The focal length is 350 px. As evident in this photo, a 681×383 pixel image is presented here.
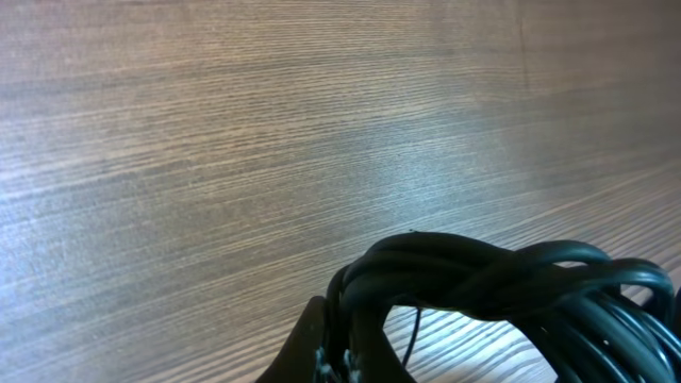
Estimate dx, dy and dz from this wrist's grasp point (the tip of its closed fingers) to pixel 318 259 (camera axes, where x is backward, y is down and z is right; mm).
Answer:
(-161, 16, -16)

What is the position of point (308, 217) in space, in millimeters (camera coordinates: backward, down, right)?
(-253, 18, -24)

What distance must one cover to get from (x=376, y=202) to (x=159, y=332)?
17.4 cm

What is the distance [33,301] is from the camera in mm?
189

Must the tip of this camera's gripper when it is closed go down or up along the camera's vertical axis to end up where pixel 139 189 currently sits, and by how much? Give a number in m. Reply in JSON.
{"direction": "up", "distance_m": 0.035}

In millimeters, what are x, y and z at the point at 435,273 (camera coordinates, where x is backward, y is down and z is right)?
(-103, 24, 28)

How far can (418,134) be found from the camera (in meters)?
0.293

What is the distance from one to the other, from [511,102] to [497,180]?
7.9 centimetres

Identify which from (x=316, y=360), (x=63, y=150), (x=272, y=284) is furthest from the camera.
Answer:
(x=272, y=284)

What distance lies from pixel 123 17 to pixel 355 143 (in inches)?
6.72

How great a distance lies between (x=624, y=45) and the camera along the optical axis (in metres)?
0.415

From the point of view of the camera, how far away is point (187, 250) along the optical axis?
0.221 meters

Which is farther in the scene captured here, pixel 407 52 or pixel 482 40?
pixel 482 40

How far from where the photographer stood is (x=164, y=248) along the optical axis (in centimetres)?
21.5

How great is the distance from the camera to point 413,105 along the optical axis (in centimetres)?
29.1

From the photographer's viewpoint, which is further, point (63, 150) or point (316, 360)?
point (63, 150)

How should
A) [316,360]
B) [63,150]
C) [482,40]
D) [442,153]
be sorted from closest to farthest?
[316,360]
[63,150]
[442,153]
[482,40]

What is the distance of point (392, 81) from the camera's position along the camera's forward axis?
0.283 meters

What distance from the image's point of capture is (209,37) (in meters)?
0.227

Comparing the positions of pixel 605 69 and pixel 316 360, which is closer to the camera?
pixel 316 360

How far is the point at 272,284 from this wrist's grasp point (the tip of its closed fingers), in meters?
0.157

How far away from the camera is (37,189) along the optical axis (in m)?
0.191

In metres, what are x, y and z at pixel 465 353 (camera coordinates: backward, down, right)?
(-0.311, 0.146, 0.113)

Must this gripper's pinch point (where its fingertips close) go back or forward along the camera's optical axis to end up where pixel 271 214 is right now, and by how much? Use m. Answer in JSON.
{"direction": "forward", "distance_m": 0.147}

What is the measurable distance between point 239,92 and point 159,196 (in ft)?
0.283

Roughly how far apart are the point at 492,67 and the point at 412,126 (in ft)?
0.368

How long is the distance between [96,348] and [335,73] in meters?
0.238
